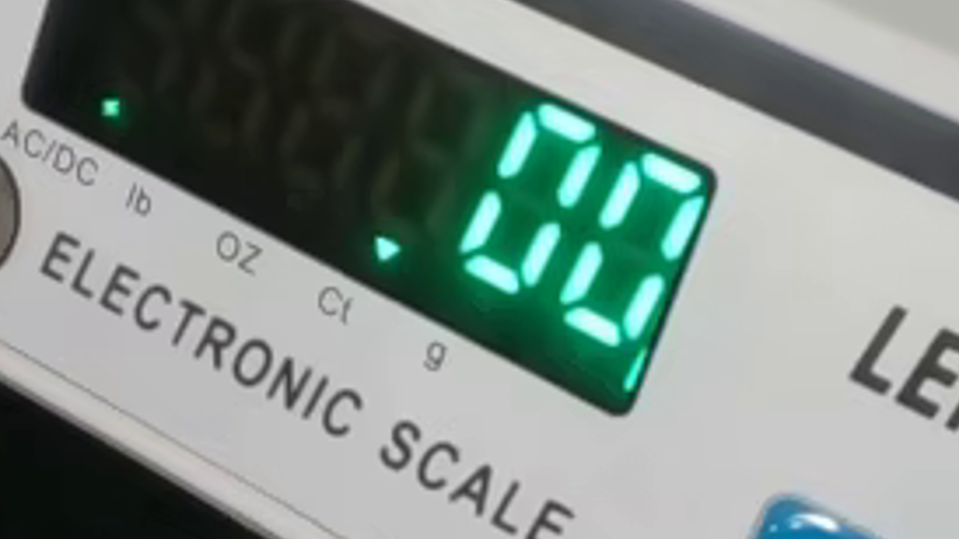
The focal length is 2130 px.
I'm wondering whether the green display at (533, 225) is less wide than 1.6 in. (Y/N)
Y

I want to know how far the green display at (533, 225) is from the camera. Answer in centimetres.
20.4 cm

